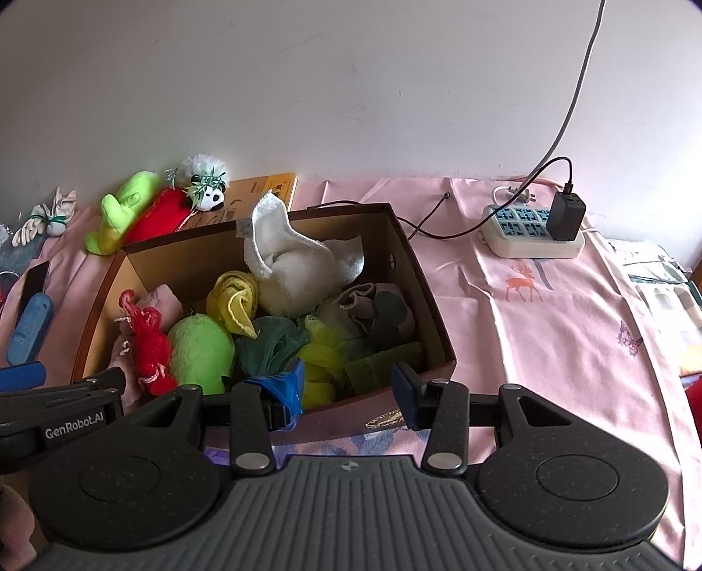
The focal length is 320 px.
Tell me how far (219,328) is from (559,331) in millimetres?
390

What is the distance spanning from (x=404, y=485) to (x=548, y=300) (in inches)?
16.35

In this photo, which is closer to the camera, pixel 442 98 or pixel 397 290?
pixel 397 290

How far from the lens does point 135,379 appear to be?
0.23 metres

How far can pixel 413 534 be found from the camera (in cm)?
3.8

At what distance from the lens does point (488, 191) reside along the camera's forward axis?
559mm

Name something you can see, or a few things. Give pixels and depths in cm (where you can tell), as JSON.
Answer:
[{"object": "pink cloth", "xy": [549, 316], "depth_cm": 36.2}, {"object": "grey cable", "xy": [580, 79]}, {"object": "plain white wall", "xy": [351, 88], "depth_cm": 47.1}]

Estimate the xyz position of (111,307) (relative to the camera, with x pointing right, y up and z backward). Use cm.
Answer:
(-25.5, -2.3, -28.1)

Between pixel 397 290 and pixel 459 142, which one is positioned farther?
pixel 459 142

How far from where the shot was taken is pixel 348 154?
1.842ft

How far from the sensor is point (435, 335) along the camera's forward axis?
0.820 feet

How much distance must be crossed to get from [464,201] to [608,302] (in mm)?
296

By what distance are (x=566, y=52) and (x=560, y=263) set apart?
0.40m

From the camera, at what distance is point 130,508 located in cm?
3.6

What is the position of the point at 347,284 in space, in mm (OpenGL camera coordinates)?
(-3, 2, -396)

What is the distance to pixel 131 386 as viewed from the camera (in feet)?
0.74

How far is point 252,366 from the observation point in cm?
28.7

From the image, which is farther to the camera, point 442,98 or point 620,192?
point 620,192
